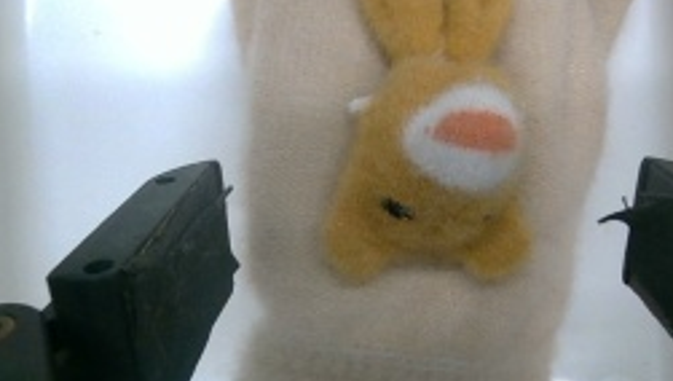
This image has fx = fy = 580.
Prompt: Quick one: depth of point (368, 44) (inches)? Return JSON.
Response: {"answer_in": 4.4}

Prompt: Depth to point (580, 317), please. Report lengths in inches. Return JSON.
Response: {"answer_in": 6.5}

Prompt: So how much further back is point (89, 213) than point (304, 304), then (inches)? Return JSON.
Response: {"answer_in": 2.1}

